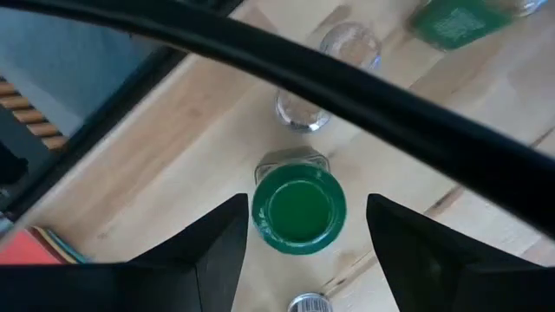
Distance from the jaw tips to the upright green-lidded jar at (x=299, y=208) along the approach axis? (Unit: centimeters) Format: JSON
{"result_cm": 1.5}
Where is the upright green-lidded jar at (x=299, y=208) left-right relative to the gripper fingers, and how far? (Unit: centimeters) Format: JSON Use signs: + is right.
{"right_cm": -0.3}
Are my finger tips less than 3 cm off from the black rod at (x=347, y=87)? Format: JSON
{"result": false}
